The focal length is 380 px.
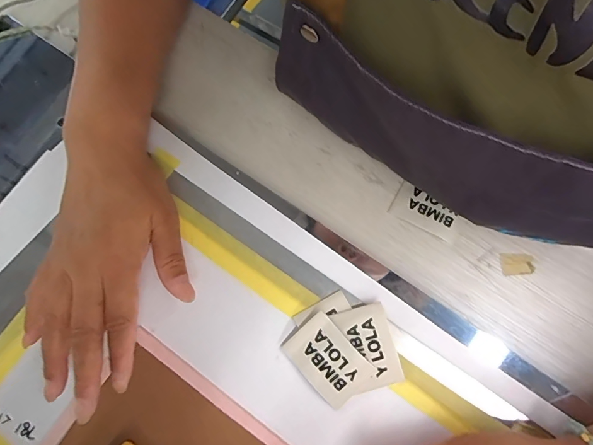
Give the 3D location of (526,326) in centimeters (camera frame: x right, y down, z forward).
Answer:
(17.6, 7.9, 28.8)

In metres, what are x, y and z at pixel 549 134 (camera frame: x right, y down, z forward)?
(0.127, -0.044, 0.189)

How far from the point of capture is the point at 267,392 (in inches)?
10.40

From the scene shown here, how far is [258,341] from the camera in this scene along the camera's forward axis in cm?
27.8

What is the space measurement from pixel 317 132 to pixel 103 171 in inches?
6.79

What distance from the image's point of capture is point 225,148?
32.4 centimetres

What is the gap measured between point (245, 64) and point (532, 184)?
26.1 centimetres

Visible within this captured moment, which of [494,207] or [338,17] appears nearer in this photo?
[338,17]

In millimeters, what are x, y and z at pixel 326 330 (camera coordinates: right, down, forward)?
(21, 77, 267)

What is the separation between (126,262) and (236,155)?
126 mm

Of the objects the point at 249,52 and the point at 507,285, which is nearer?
the point at 507,285

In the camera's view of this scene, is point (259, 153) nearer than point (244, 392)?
No

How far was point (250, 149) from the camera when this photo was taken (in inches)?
12.78

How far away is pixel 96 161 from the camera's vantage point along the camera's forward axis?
260mm

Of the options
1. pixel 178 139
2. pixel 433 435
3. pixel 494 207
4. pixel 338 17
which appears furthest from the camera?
pixel 178 139

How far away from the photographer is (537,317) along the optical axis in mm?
291

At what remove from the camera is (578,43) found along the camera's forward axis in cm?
15.9

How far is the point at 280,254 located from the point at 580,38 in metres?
0.21

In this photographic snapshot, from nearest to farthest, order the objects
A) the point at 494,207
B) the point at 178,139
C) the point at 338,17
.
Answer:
the point at 338,17, the point at 494,207, the point at 178,139

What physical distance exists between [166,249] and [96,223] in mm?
47

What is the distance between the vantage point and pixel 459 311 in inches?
11.63

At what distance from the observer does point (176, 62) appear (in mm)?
342

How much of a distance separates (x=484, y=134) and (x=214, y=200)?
196 mm
